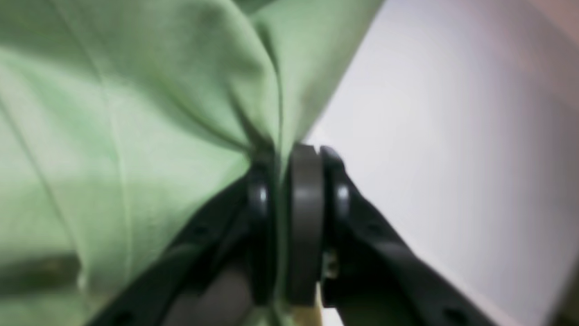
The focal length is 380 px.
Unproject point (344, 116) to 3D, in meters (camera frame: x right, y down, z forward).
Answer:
(0.021, -0.018, 0.148)

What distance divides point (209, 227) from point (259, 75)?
0.167 feet

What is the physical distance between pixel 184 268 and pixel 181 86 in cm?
6.3

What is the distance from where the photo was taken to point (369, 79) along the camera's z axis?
0.148m

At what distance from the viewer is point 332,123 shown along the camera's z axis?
14.8 cm

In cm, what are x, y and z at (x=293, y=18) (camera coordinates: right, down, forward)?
(0.1, -4.5, 12.2)

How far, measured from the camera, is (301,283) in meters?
0.093

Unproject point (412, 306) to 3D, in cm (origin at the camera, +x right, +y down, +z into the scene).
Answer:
(2.1, 2.5, 6.3)

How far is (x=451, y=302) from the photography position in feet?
0.209

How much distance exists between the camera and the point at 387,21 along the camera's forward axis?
0.147m

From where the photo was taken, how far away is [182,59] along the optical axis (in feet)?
0.376

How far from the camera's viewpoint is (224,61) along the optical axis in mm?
114

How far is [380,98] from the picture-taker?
5.86 inches

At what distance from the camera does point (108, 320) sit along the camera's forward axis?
61 millimetres
